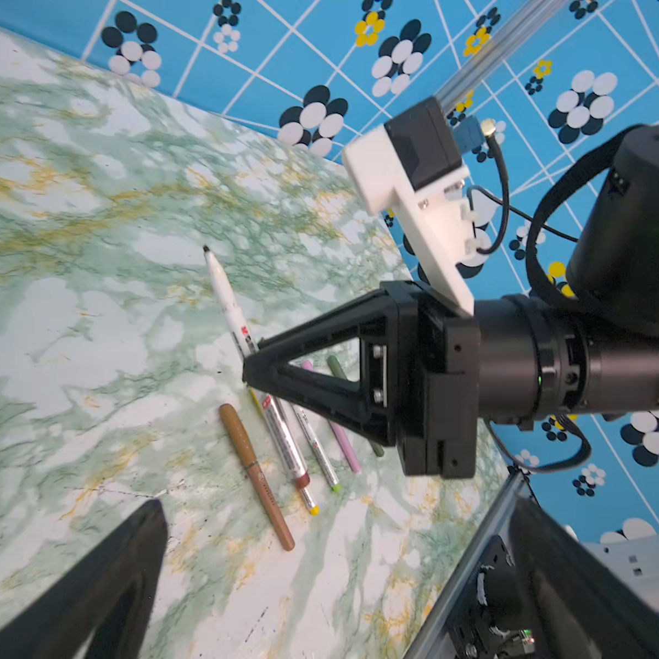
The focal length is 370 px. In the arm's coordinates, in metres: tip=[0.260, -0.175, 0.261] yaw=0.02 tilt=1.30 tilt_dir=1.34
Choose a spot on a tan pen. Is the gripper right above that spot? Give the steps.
Tan pen: pixel (230, 417)
Spot straight below the gripper: (61, 610)
Offset right in the picture ≈ 0.081 m
Offset up in the picture ≈ 0.139 m
Picture right, in the arm's axes = (cos(yaw), sin(yaw)) = (cos(0.02), sin(0.02)) = (1.000, 0.020)
Picture up, in the arm's axes = (-sin(yaw), cos(yaw)) = (-0.020, 1.000)
Move = offset right * picture right + offset up * picture up = 0.081 * (1.000, 0.020) + 0.139 * (-0.020, 1.000) = (0.078, 0.141) m
Target = tip + move = (0.260, -0.175) + (0.078, 0.141) = (0.338, -0.034) m
Distance to move = sqrt(0.078^2 + 0.141^2) = 0.161 m
Lined up (within 0.02 m)? 0.161 >= 0.02, so no
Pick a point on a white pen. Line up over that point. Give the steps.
White pen: pixel (271, 415)
Spot straight below the gripper: (61, 610)
Offset right in the picture ≈ 0.123 m
Offset up in the picture ≈ 0.155 m
Picture right, in the arm's axes = (cos(yaw), sin(yaw)) = (cos(0.02), sin(0.02)) = (1.000, 0.020)
Picture up, in the arm's axes = (-sin(yaw), cos(yaw)) = (-0.020, 1.000)
Move = offset right * picture right + offset up * picture up = 0.123 * (1.000, 0.020) + 0.155 * (-0.020, 1.000) = (0.120, 0.157) m
Target = tip + move = (0.260, -0.175) + (0.120, 0.157) = (0.380, -0.018) m
Distance to move = sqrt(0.120^2 + 0.157^2) = 0.198 m
Lined up before the move (within 0.02 m)? 0.198 >= 0.02, so no
